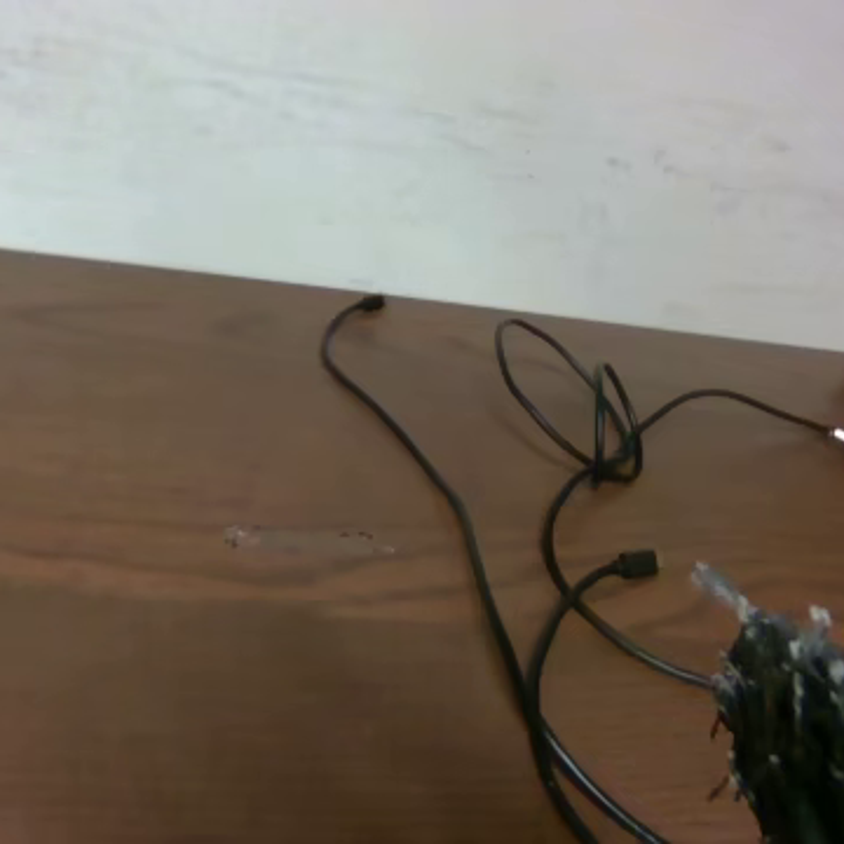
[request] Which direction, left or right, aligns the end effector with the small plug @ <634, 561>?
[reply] The small plug @ <634, 561>? right.
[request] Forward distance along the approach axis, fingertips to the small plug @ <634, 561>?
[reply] 0.247 m.
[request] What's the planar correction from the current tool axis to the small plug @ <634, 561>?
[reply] It's 0.152 m right and 0.153 m down in the gripper's frame.
